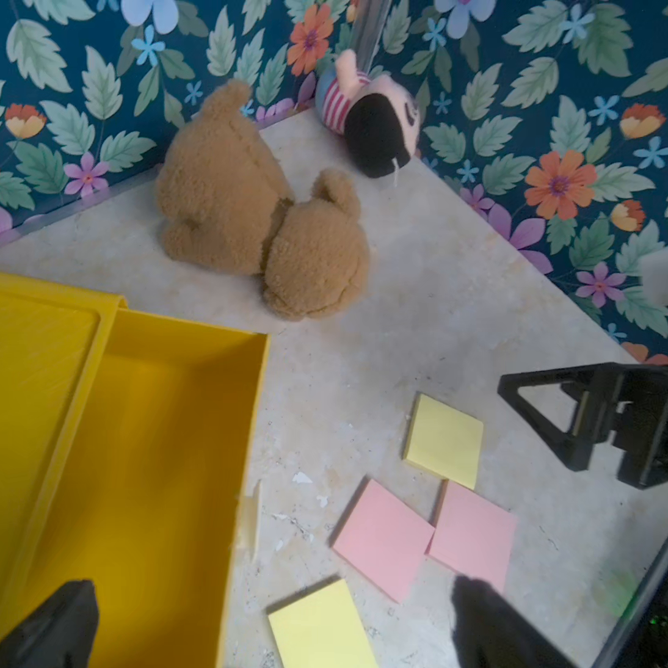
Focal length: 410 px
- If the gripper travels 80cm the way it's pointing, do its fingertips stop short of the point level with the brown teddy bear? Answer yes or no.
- no
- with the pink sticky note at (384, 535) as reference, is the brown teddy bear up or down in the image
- up
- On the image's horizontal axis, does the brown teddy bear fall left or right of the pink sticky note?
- left
